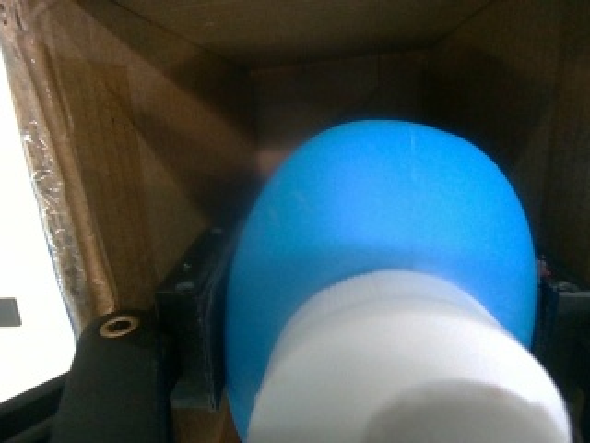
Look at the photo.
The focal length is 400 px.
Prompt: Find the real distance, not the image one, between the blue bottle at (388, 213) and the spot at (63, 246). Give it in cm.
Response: Roughly 5.7 centimeters.

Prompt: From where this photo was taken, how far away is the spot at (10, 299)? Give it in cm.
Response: Roughly 28.5 centimeters.

